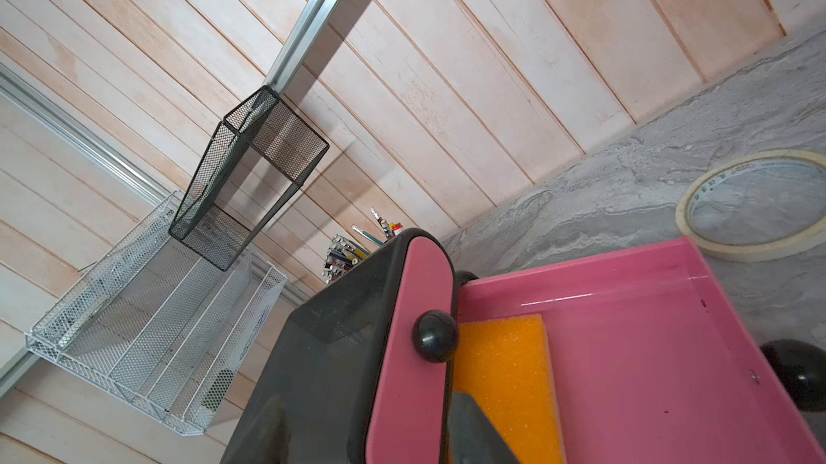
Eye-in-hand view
Q1. Moving leftward in the image from the orange sponge near 514,395, is the gripper heading toward or away from the tape roll near 764,251?
A1. away from

Q2. From the camera's view, would pushing the tape roll near 764,251 on its left side make it slide toward the orange sponge near 514,395?
A2. no

Q3. In OpenGL-style texture coordinates with v = 0 at the bottom of the image, which has the smaller v, the orange sponge near 514,395 or the tape roll near 764,251?
A3. the orange sponge

Q4. If you crop this photo from the bottom edge upward, is the orange sponge near 514,395 the last of the two to be cut away, compared with the tape roll near 764,251?
A4. no

